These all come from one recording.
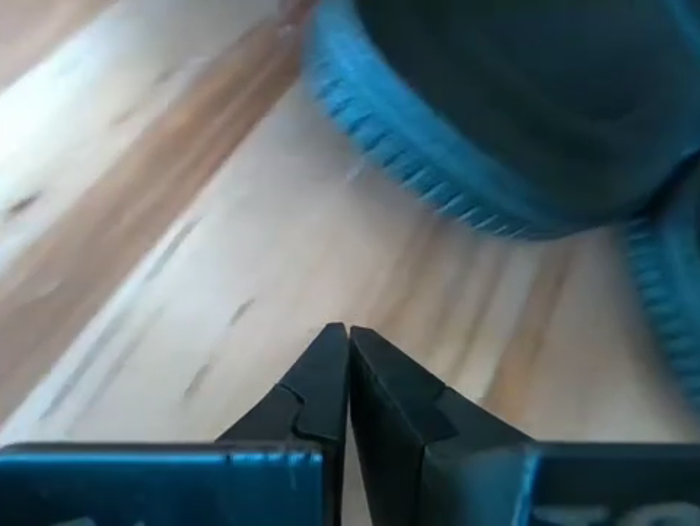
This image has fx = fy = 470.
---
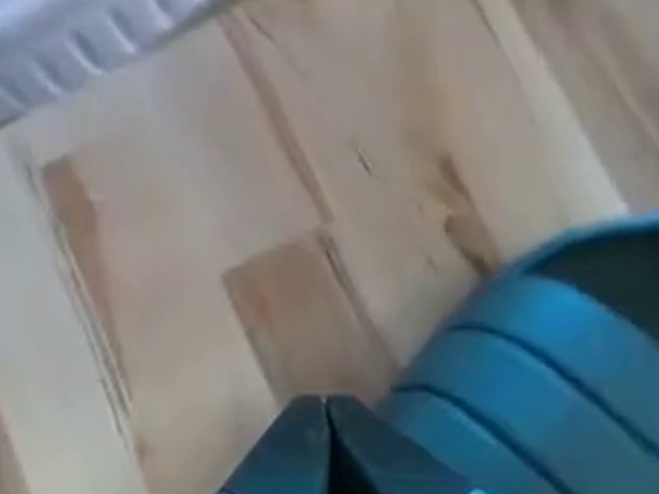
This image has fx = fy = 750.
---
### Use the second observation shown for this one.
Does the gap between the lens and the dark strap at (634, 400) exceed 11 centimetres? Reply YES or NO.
YES

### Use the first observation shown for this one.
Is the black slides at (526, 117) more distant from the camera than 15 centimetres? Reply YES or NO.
NO

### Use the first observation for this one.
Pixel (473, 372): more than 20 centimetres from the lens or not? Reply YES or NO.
NO

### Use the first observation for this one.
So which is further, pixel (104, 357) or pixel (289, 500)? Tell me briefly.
Probably pixel (104, 357).

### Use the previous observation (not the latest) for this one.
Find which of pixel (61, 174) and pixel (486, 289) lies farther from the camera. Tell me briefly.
I think pixel (486, 289).

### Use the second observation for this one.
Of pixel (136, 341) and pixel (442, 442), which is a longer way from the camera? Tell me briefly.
pixel (136, 341)

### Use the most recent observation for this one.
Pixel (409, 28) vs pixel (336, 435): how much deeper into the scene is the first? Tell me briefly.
Estimated 18.6 centimetres.

